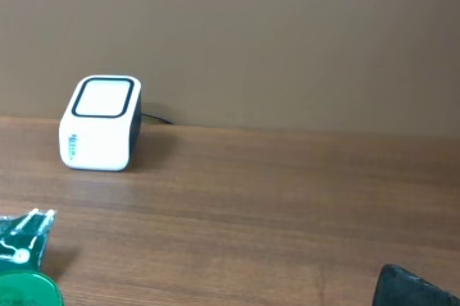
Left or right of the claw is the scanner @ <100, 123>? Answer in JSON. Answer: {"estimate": "left"}
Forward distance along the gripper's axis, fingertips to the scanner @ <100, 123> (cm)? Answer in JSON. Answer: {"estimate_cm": 39.8}
